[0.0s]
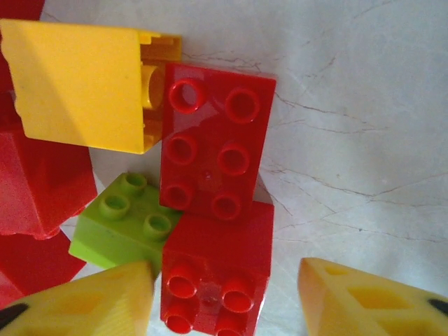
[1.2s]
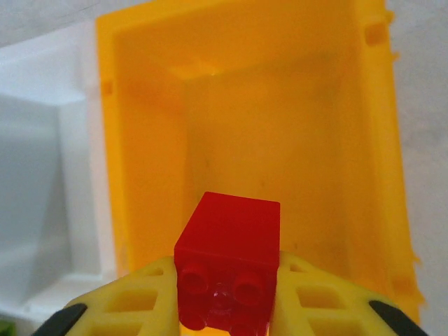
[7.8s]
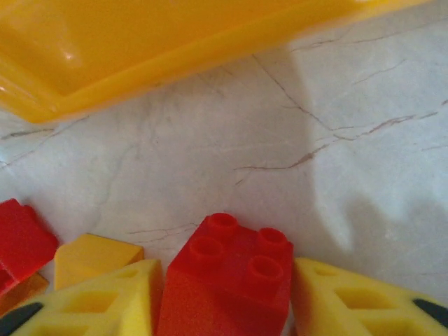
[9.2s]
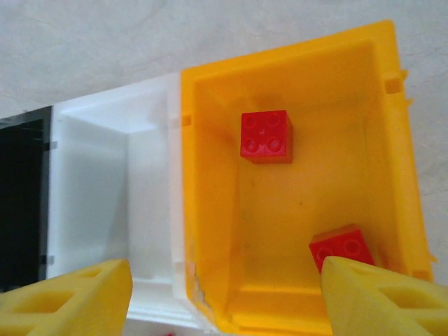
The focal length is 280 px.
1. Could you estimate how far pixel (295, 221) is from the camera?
21.4 cm
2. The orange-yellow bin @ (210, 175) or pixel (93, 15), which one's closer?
the orange-yellow bin @ (210, 175)
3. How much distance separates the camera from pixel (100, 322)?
7.2 cm
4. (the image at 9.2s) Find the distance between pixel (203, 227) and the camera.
17.2 cm
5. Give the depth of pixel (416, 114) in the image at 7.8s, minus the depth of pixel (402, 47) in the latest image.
-12.9 cm
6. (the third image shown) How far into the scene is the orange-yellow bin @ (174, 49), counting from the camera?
5.0 cm
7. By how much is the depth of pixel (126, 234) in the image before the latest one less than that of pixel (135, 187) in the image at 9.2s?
16.6 cm
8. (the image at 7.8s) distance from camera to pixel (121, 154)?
10.2 cm
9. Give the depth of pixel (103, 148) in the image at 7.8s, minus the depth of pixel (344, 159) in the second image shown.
-6.5 cm
